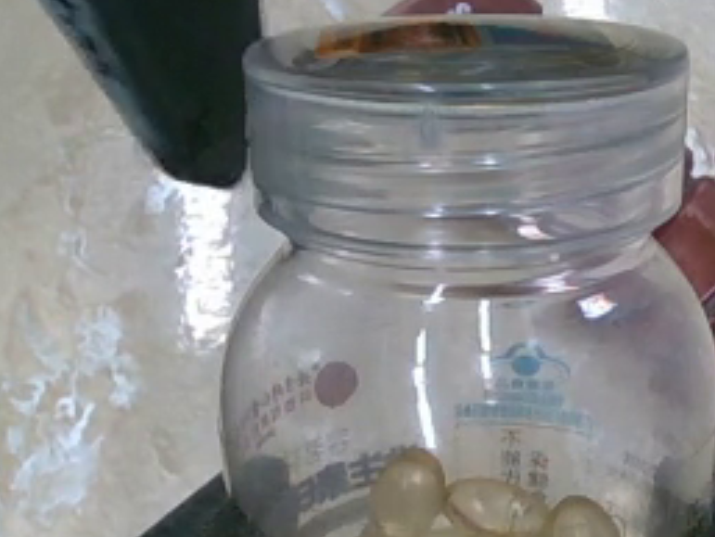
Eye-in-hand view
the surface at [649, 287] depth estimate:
9.9 centimeters
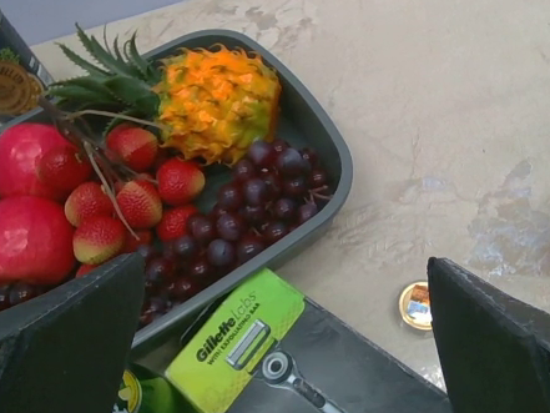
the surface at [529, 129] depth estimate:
42.6 centimeters
